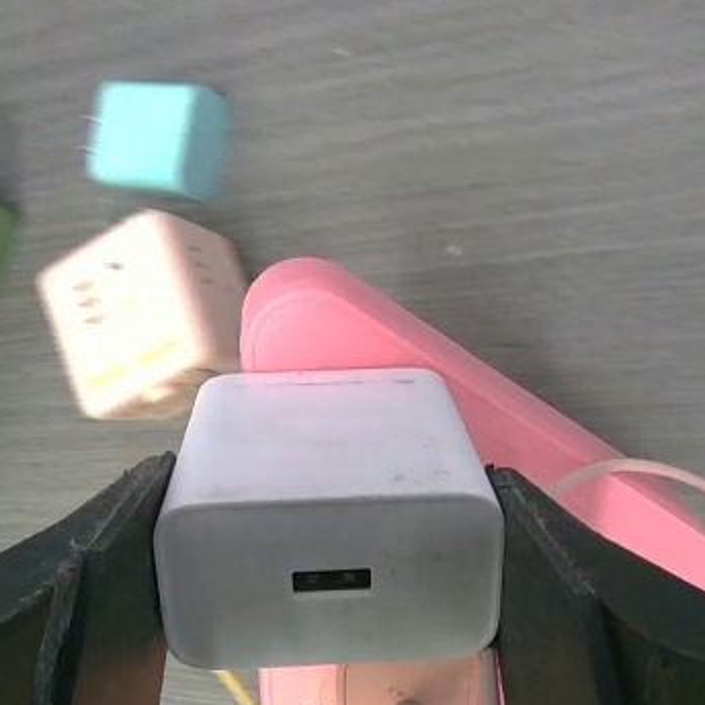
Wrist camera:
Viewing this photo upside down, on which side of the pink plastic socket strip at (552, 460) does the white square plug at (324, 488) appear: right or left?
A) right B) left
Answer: A
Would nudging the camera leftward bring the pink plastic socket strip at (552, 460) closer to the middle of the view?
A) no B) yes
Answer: A
